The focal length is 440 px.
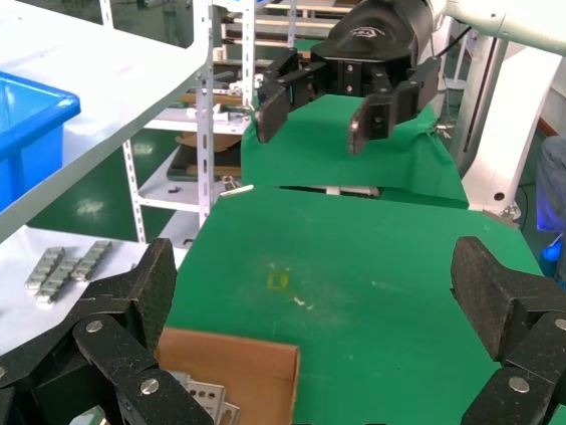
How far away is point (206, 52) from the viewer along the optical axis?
2.237 feet

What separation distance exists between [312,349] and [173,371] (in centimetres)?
18.5

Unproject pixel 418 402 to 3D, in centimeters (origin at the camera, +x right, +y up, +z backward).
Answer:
(16.7, -23.3, -52.8)

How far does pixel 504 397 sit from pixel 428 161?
4.529 feet

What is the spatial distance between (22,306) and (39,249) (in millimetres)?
176

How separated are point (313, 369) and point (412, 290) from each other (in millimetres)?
231

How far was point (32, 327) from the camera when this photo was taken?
0.74 metres

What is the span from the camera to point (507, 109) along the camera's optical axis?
5.792ft

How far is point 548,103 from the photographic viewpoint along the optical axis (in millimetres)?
3495

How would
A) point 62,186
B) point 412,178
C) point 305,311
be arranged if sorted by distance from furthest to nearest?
point 412,178 → point 305,311 → point 62,186

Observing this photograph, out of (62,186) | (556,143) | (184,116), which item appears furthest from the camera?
(556,143)

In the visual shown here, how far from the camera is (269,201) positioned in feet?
2.97

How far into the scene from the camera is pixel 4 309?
2.535 ft

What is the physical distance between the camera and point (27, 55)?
0.57 m

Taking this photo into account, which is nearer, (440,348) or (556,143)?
(440,348)

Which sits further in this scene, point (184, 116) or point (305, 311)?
point (184, 116)

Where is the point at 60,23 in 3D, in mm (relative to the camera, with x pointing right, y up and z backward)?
(-342, 291, -674)

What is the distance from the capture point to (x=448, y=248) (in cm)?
79.6

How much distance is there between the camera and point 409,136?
1363mm

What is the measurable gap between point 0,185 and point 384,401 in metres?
0.47

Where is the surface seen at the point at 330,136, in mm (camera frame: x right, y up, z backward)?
(149, 237, -1369)

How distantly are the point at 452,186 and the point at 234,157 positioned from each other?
92.5cm
